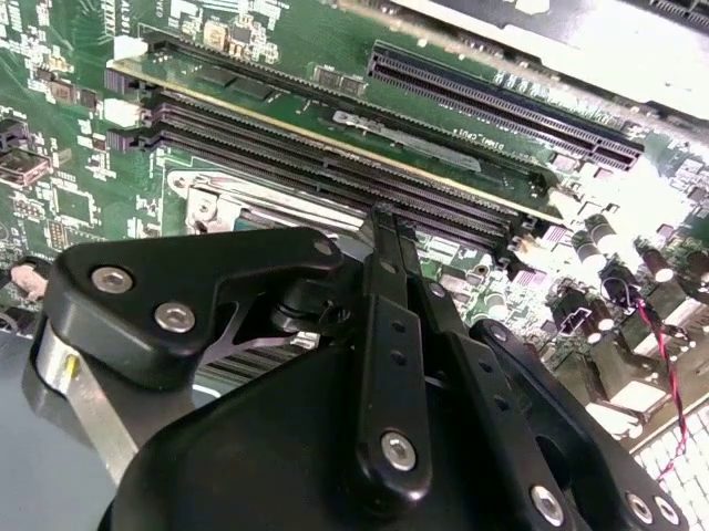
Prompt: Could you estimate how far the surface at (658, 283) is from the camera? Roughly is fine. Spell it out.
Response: seventeen centimetres

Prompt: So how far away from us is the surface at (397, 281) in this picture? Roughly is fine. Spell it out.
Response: eleven centimetres

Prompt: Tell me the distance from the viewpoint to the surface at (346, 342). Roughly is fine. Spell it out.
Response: nine centimetres

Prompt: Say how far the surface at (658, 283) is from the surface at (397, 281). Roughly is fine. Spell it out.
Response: twelve centimetres

